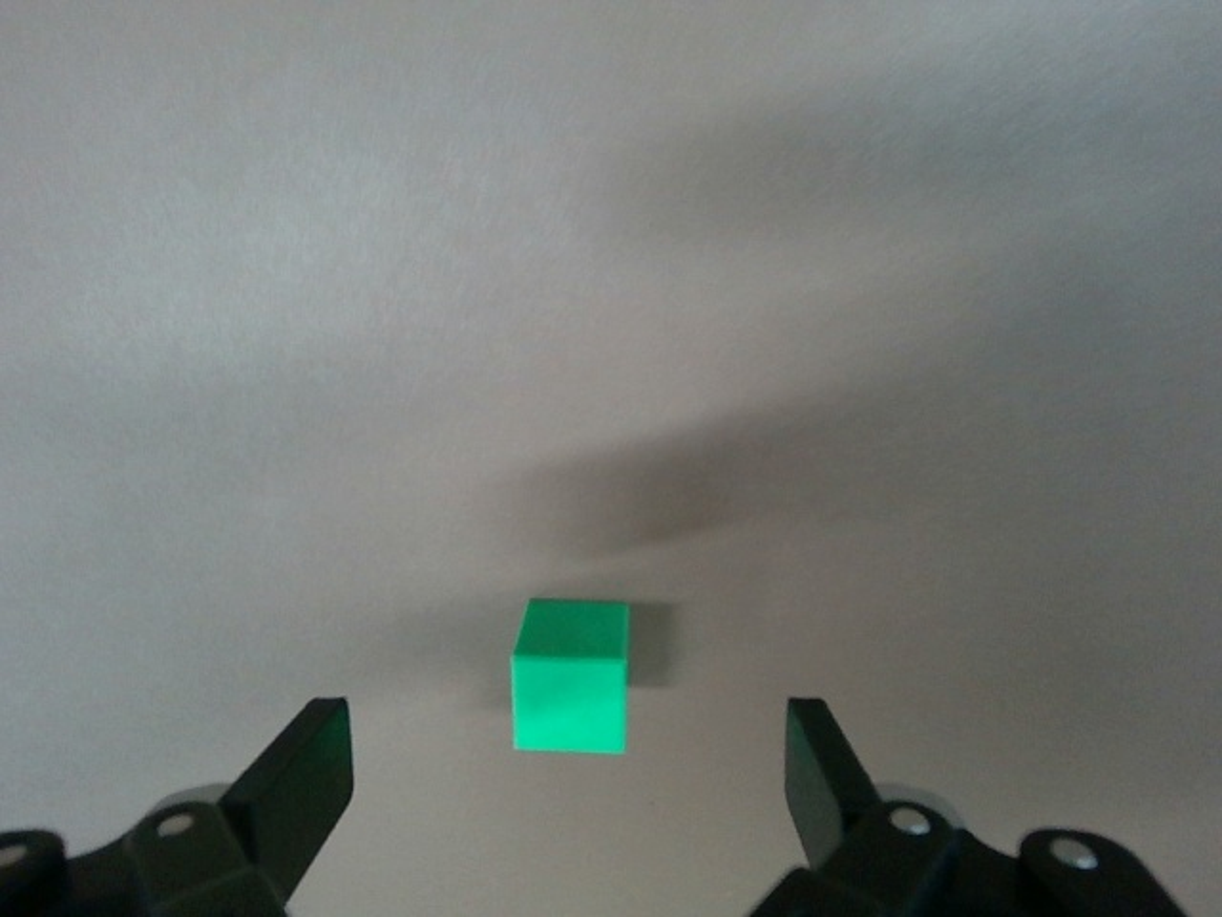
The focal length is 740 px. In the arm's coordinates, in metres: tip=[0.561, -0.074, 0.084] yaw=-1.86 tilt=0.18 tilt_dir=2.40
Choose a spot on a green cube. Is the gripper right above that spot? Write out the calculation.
Green cube: pixel (569, 654)
Spot straight below the gripper: (603, 600)
Error right in the picture ≈ -0.008 m
Error up in the picture ≈ -0.009 m
Picture right, in the arm's axes = (cos(yaw), sin(yaw)) = (cos(-1.86), sin(-1.86)) = (-0.285, -0.958)
Picture up, in the arm's axes = (-sin(yaw), cos(yaw)) = (0.958, -0.285)
Move = error right × picture right + error up × picture up = -0.008 × (-0.285, -0.958) + (-0.009) × (0.958, -0.285) = (-0.006, 0.010) m
Target = tip + move = (0.561, -0.074) + (-0.006, 0.010) = (0.555, -0.064) m
Distance to move = √((-0.006)² + 0.010²) = 0.012 m
Lined up (within 0.02 m)? 0.012 < 0.02, so yes
